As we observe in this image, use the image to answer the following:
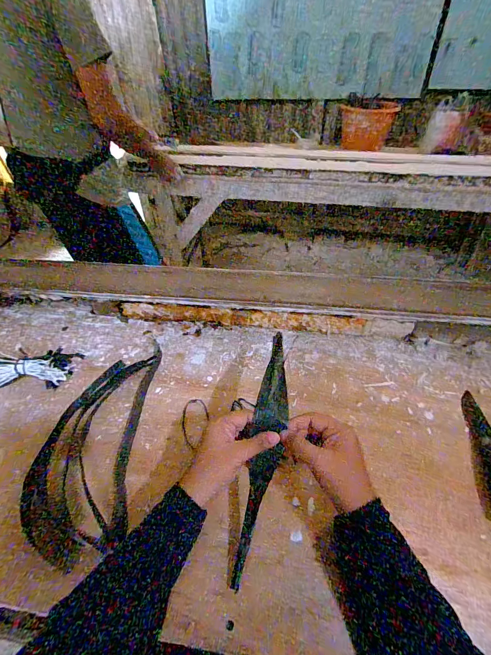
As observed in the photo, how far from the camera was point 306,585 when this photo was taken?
344 millimetres

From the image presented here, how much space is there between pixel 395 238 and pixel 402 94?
163.0cm

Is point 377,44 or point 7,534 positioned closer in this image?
point 7,534

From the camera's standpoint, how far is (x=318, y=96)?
202.3 centimetres

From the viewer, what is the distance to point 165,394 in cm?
53.0

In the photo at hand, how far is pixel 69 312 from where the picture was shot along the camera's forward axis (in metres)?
0.687

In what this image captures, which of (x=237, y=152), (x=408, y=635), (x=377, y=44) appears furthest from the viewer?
(x=377, y=44)

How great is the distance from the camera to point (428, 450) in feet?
1.494

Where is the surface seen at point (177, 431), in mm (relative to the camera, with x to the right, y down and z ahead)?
(-100, 153, 479)

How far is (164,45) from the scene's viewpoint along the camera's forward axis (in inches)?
77.81

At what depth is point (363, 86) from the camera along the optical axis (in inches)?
74.08

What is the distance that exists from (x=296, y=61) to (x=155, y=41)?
0.822 meters

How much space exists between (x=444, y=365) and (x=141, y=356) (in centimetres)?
53.2

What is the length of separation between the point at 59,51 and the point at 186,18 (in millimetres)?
1478

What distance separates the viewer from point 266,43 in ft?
6.417

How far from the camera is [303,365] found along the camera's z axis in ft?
1.869

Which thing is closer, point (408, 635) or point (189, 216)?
point (408, 635)

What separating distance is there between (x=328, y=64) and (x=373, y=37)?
0.254m

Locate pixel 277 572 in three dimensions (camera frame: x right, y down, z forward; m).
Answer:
(0.034, 0.264, 0.352)

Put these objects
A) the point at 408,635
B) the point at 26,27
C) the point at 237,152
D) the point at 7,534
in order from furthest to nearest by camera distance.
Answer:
the point at 237,152, the point at 26,27, the point at 7,534, the point at 408,635

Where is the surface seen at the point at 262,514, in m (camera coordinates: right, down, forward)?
(0.020, 0.218, 0.381)

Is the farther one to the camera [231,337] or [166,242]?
[166,242]

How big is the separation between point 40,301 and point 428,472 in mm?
788
